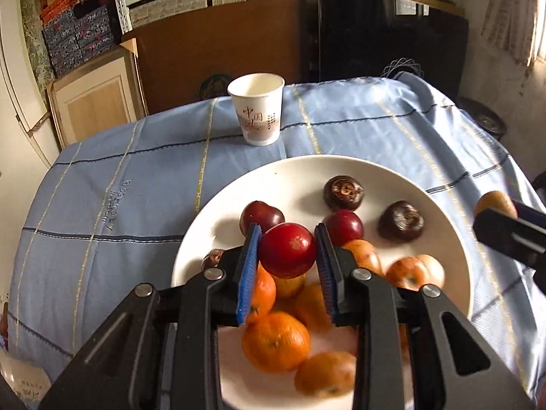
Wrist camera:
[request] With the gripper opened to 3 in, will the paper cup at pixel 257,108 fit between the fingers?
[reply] Yep
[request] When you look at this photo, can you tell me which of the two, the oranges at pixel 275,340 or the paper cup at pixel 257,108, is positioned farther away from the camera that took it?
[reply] paper cup
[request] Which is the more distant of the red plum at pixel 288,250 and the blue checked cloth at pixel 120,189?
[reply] blue checked cloth
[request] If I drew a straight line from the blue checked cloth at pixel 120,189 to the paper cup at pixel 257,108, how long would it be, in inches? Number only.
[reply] 8.9
